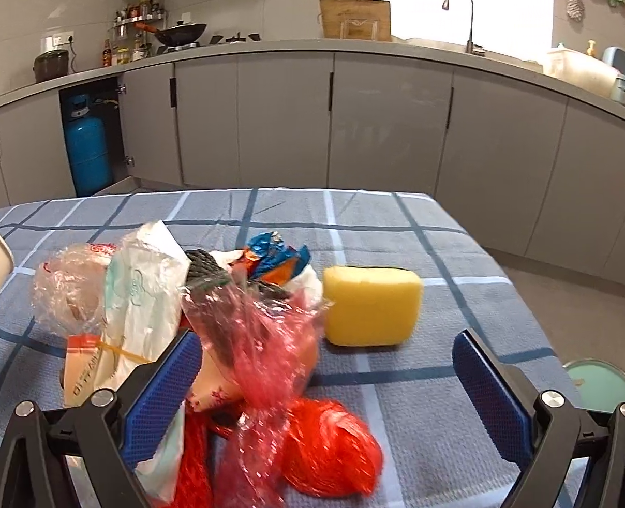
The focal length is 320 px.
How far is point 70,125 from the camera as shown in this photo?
1307 mm

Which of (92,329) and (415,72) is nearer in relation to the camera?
(92,329)

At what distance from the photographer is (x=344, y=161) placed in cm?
118.7

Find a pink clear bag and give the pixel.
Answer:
(263, 344)

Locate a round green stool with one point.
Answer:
[605,386]

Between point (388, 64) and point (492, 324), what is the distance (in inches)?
39.07

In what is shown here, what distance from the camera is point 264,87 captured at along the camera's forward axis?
1148 millimetres

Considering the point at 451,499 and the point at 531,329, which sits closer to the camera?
the point at 451,499

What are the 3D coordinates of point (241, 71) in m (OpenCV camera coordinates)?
(-0.302, -0.751, 1.142)

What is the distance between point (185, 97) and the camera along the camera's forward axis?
130.2 cm

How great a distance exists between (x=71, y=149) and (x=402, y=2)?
6.311ft

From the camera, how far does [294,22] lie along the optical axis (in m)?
1.430

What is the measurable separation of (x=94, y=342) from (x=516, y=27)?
1.812m

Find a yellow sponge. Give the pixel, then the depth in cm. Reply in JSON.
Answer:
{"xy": [369, 304], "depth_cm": 21.4}

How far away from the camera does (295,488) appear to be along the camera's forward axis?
14.0cm

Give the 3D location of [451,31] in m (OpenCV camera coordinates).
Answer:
(0.655, -1.058, 1.142)

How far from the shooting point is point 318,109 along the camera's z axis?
3.662 feet

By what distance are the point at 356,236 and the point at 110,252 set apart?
0.259m

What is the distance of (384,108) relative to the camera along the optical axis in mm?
1022

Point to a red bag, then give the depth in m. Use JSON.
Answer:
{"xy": [330, 448], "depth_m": 0.126}

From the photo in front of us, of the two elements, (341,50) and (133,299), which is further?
(341,50)
